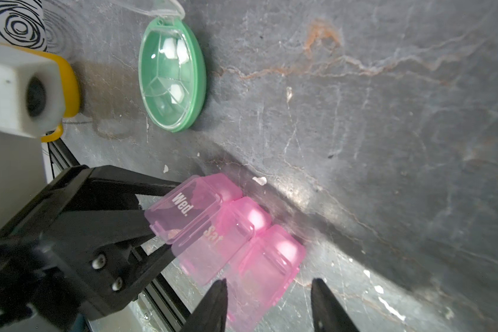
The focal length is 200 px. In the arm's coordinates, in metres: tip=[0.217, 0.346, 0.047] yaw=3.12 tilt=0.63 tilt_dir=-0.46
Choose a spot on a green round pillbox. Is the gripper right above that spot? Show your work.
Green round pillbox: pixel (171, 79)
Where the gripper would land: (297, 257)
Offset right in the picture: about -0.109 m
Offset up in the picture: about 0.105 m
Picture right, in the arm's axes = (cos(yaw), sin(yaw)) = (cos(3.12), sin(3.12)) = (-1.000, 0.022)
Picture up, in the arm's axes = (-sin(yaw), cos(yaw)) = (-0.022, -1.000)
Move = offset right * picture right + offset up * picture up = -0.109 * (-1.000, 0.022) + 0.105 * (-0.022, -1.000) = (0.107, -0.107) m
Goal = tip + move = (0.217, 0.346) + (0.107, -0.107) = (0.324, 0.239) m
Length of the move = sqrt(0.107^2 + (-0.107)^2) = 0.151 m
Lined up (within 0.02 m)? 0.151 >= 0.02, so no
